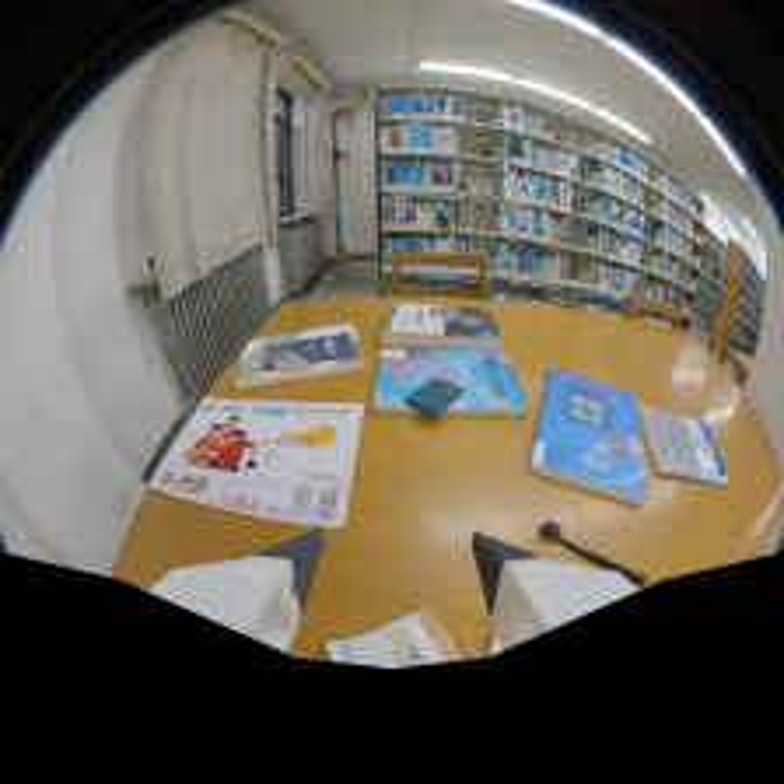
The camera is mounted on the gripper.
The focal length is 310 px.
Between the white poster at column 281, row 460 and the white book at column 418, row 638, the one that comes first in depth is the white book.
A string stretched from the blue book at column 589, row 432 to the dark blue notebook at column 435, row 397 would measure 10 inches.
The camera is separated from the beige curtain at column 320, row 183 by 123 inches.
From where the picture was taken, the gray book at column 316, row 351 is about 24 inches away.
